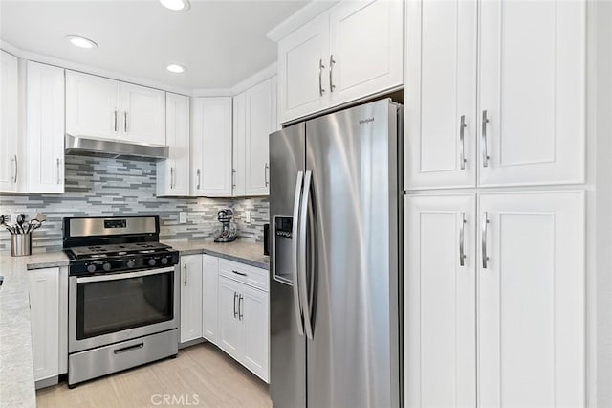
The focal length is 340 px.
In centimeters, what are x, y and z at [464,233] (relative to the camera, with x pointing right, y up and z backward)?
(60, -11, -127)

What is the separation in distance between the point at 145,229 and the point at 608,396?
3406mm

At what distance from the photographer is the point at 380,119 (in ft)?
4.70

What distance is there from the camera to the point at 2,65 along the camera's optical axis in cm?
237

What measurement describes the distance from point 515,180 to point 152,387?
2.64m

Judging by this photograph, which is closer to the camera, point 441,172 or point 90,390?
point 441,172

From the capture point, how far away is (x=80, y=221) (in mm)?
2963

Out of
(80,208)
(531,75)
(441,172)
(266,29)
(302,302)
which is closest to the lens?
(531,75)

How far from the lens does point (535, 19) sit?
1.09 meters

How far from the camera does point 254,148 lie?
3.07 m

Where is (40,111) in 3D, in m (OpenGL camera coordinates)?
(-2.05, 0.71, -2.60)

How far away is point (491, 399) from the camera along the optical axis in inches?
47.3

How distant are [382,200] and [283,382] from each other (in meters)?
1.27

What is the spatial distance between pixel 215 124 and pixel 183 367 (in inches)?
87.5

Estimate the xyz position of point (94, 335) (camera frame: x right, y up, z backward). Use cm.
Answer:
(-159, -99, -253)

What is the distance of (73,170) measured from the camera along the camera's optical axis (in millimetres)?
2994

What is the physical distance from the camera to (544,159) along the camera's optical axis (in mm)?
1070

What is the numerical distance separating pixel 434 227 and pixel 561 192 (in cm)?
44

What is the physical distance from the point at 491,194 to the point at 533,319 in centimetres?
43

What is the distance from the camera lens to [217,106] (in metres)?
3.39

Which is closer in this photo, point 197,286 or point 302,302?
point 302,302

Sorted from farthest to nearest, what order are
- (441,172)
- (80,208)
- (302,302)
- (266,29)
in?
(80,208)
(266,29)
(302,302)
(441,172)

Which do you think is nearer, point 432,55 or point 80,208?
point 432,55
